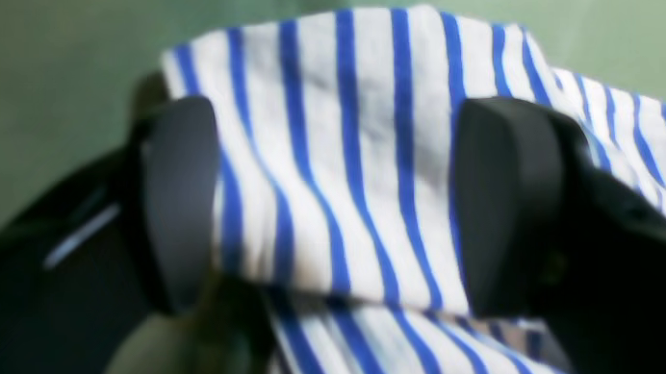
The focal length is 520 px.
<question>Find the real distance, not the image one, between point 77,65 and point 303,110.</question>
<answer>76 millimetres.</answer>
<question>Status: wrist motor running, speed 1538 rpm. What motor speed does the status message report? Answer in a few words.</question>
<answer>1538 rpm</answer>
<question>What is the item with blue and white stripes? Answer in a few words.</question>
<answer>A piece of striped fabric</answer>
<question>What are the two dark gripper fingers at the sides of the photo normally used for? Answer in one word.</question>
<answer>Grasping</answer>
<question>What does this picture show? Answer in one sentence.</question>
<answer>A blue and white striped cloth lies on a greenish surface between two dark, blurry gripper fingers.</answer>
